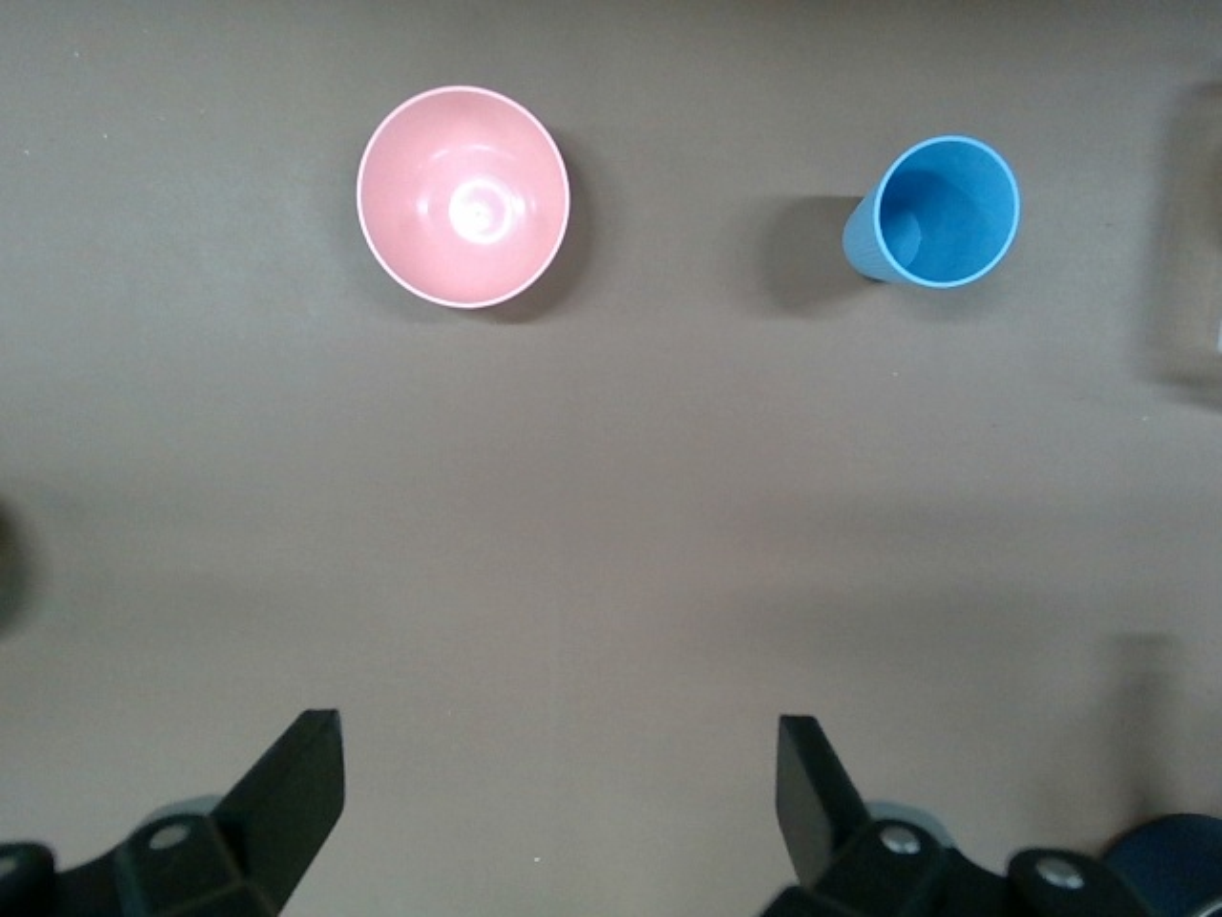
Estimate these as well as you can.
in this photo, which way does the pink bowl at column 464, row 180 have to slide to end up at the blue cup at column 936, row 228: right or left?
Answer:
right
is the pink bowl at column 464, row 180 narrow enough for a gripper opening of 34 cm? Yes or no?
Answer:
Yes
